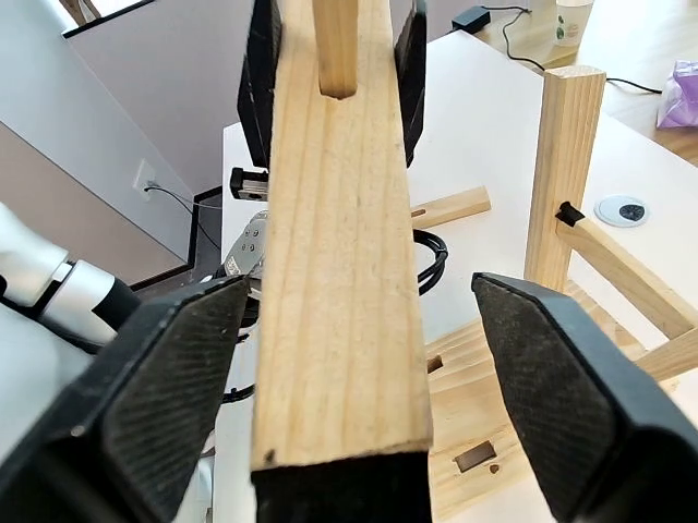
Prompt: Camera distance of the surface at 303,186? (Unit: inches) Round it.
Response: The surface at 303,186 sits about 4 inches away.

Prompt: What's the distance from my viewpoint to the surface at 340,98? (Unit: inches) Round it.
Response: Its depth is about 4 inches.

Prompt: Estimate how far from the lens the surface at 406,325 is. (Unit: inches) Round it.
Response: Close to 3 inches.

